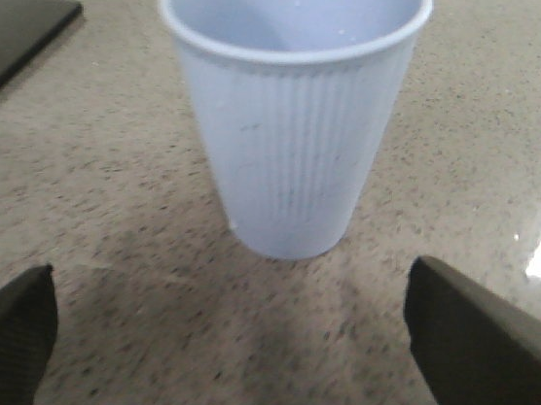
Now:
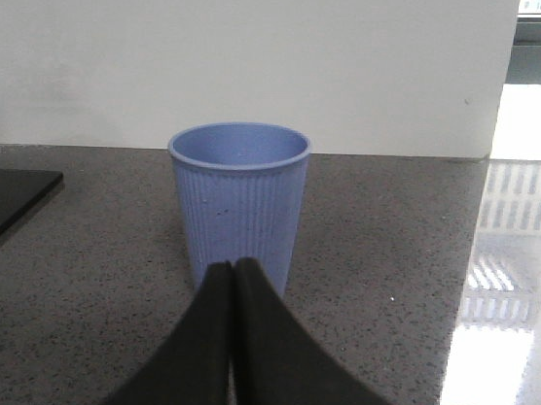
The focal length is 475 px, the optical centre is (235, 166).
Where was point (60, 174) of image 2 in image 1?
[78, 5]
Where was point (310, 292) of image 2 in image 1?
[390, 216]
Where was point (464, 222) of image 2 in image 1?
out of view
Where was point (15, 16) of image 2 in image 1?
out of view
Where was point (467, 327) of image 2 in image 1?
out of view
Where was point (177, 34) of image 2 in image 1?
out of view
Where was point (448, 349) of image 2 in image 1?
out of view
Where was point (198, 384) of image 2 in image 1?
on the gripper
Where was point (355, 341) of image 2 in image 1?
hidden
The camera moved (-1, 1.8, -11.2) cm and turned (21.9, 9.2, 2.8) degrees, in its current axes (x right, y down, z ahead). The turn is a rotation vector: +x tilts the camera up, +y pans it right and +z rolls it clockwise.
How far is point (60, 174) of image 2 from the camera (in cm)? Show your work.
Same point in image 1: (78, 5)
Lens distortion: small
Corrected for the turn = (78, 5) rotated by (-21.9, -9.2, -2.8) degrees = (-6, 198)
Disparity in x = -6 - 60 = -66 px
Pixels from centre = -6 - 235 = -241 px
Depth = (focal length * move right - pixels from centre * move ahead) / disparity = (475 * (-1) - (-241) * (-11.2)) / (-66) = (-475 - 2699.2) / (-66) = -3174.2 / (-66) = 48.1 cm
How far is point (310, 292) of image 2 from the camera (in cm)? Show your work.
Same point in image 1: (390, 216)
Lens distortion: small
Corrected for the turn = (390, 216) rotated by (-21.9, -9.2, -2.8) degrees = (329, 404)
Disparity in y = 404 - 292 = 112 px
Pixels from centre = 404 - 166 = 238 px
Depth = (focal length * move down - pixels from centre * move ahead) / disparity = (475 * 1.8 - 238 * (-11.2)) / 112 = (855 - (-2665.6)) / 112 = 3520.6 / 112 = 31.4 cm
